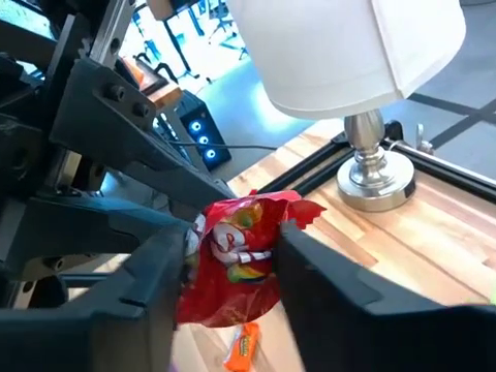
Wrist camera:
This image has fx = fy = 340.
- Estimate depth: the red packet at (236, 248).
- 9.9 cm.
